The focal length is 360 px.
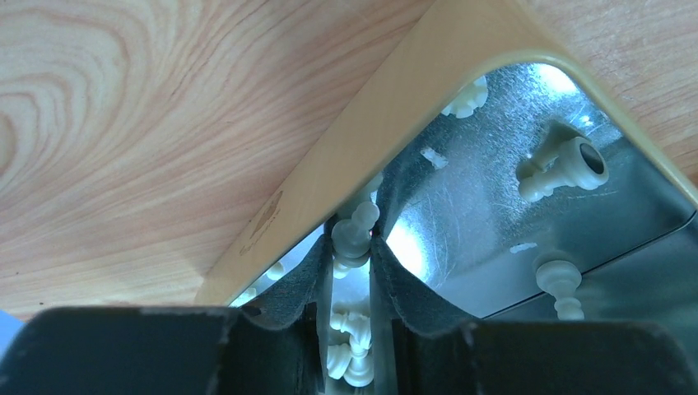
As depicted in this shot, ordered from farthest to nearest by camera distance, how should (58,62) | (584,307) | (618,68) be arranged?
1. (584,307)
2. (58,62)
3. (618,68)

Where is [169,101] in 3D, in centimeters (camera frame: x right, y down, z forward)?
(-6.3, -3.4, 12.0)

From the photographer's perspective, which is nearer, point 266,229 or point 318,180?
point 318,180

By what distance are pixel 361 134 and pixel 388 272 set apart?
0.130 ft

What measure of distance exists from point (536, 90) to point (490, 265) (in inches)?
3.09

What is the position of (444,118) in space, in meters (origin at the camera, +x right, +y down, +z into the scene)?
(0.027, -0.026, 0.109)

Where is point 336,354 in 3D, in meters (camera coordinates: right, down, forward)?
(-0.010, 0.083, 0.192)

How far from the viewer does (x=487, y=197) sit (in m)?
0.127

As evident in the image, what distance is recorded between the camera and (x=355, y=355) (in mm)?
191

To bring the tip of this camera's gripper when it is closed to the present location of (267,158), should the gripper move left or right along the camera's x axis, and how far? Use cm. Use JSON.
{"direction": "left", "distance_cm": 3.1}

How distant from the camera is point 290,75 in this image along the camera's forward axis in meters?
0.108

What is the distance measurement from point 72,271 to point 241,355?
23.1 cm

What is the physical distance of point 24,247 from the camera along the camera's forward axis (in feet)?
0.634

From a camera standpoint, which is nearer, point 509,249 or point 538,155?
point 538,155

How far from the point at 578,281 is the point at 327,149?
0.112 metres

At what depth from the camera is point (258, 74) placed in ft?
0.357

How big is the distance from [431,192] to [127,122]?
0.113 metres

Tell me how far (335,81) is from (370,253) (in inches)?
2.38

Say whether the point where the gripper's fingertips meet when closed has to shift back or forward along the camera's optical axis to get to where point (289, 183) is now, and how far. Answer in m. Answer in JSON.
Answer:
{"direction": "back", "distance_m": 0.020}

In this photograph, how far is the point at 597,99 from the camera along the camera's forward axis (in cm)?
9.3

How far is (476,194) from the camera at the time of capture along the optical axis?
127 millimetres

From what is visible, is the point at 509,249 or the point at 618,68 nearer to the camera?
the point at 618,68

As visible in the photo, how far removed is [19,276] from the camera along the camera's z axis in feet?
0.705

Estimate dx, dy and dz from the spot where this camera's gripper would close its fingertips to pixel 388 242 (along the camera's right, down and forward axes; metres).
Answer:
(0.016, 0.000, 0.002)

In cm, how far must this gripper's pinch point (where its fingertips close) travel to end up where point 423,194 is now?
3.8

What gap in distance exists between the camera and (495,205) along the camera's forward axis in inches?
5.07

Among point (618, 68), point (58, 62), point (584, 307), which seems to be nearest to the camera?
point (618, 68)
